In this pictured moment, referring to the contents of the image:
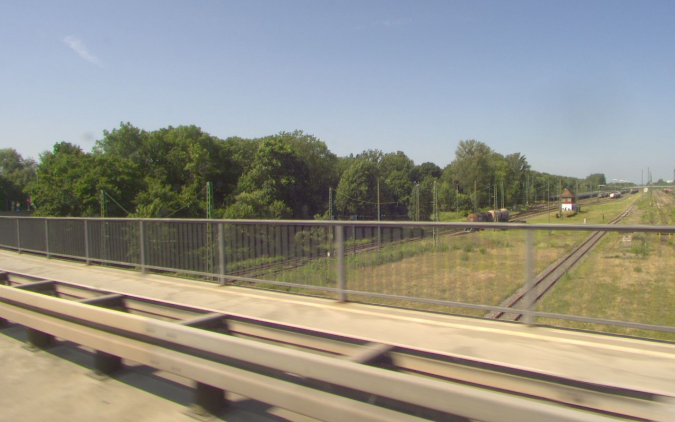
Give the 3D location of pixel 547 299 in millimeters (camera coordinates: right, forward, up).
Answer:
(19051, 40603, -7707)

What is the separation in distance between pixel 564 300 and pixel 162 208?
62.1 meters

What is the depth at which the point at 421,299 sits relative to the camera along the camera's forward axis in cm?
4234

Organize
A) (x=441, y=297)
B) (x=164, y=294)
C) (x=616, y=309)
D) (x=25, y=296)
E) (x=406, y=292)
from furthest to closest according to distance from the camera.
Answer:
(x=406, y=292)
(x=441, y=297)
(x=616, y=309)
(x=164, y=294)
(x=25, y=296)

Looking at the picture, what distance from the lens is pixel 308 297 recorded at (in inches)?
1781

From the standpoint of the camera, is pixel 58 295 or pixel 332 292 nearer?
pixel 58 295

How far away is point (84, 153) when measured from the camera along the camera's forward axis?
77.3 meters

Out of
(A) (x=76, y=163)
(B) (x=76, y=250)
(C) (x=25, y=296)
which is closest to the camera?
(C) (x=25, y=296)

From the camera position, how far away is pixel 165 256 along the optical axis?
8392mm

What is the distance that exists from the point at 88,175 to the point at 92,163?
19.4ft

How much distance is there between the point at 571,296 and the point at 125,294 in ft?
137

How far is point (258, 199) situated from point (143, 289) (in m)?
69.8

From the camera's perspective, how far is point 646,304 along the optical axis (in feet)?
123

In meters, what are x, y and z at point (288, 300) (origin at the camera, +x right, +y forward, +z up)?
(-4.45, 43.88, -8.04)

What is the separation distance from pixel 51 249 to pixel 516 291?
42346mm

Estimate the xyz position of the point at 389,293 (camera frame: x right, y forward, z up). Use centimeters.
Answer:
(517, 4537, -779)

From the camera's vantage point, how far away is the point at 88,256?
10.4 meters

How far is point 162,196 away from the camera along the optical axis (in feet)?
256

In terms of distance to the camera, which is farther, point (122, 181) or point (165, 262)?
point (122, 181)

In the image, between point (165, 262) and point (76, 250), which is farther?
point (76, 250)

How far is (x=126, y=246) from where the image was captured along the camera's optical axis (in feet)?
30.6

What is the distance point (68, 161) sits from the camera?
75.2m

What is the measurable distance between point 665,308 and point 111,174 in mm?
76596
